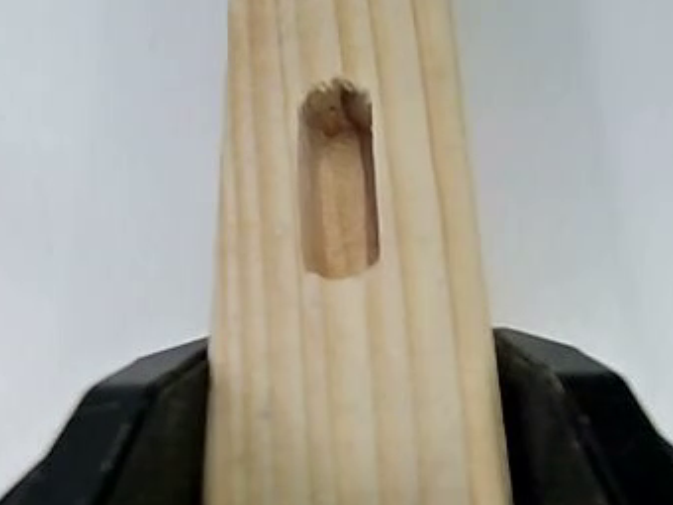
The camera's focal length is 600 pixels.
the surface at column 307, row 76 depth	99mm
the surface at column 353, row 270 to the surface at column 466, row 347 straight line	23mm
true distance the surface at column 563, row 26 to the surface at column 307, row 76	57mm
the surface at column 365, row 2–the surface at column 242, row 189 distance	37mm
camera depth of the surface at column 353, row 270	92mm
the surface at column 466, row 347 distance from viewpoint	77mm
